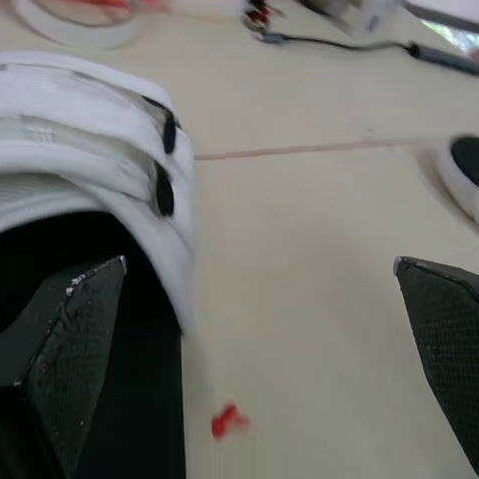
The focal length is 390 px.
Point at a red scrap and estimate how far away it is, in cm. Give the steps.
Location: (226, 420)
Opposite edges: (212, 435), (240, 412)
Apparent size = sqrt((240 - 212)^2 + (435 - 412)^2) = 36 px
True size: about 1.3 cm
Distance = focal length * true size / apparent size = 390 * 1.3 / 36 = 14.1 cm
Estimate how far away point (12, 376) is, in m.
0.055
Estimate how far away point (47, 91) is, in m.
0.127
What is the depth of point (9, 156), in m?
0.109
